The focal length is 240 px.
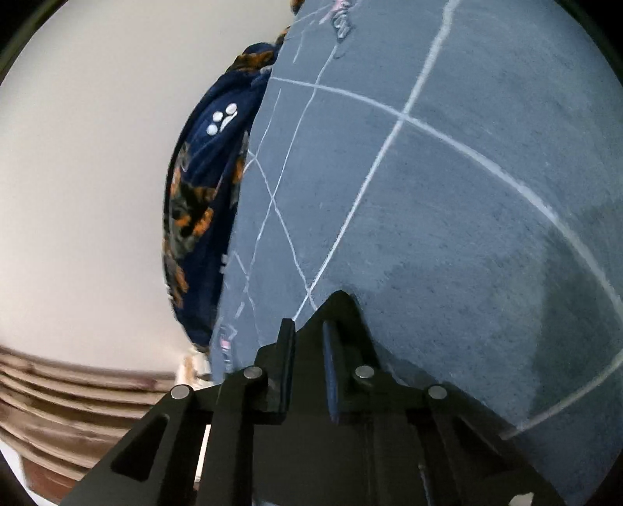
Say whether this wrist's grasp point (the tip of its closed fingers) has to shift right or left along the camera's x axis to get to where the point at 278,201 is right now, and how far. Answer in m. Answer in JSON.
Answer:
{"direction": "left", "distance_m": 0.032}

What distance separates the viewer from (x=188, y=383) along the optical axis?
2.709 ft

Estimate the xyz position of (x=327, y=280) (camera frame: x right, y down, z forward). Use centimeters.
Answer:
(1.0, 1.0, 14.5)

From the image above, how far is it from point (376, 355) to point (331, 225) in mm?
78

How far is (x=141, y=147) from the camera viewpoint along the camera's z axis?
0.404 meters

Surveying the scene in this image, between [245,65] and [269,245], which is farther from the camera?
[245,65]

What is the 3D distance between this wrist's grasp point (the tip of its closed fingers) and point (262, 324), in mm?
138

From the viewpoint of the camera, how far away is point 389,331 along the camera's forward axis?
0.098m

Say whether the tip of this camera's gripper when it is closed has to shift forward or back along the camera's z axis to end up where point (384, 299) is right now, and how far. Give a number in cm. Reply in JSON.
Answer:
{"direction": "back", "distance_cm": 2.7}

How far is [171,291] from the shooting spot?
24.63 inches

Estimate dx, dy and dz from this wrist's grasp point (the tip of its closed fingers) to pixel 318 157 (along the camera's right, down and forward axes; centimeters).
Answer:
(0.5, -11.4, 3.2)

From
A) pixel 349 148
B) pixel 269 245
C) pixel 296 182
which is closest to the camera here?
pixel 349 148

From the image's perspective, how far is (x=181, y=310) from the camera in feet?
1.916

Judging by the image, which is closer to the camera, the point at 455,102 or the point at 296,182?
the point at 455,102

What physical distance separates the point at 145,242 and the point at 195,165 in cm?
36.2

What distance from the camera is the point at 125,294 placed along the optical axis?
0.666 metres

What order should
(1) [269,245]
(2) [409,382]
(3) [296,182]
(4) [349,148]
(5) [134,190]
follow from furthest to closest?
(5) [134,190], (1) [269,245], (3) [296,182], (4) [349,148], (2) [409,382]

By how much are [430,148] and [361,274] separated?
0.224 ft

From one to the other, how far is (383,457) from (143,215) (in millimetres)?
692

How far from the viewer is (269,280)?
237mm

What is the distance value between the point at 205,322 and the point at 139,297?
0.360 metres

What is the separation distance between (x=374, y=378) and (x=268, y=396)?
0.121ft

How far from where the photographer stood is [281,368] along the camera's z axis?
0.085 metres

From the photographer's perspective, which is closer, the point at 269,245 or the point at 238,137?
the point at 269,245

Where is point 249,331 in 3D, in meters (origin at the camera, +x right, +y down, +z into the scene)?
(-0.082, 0.090, 0.304)

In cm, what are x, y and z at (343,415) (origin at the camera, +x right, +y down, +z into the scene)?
(1.0, 4.5, 6.1)

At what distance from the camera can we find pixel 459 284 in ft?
0.230
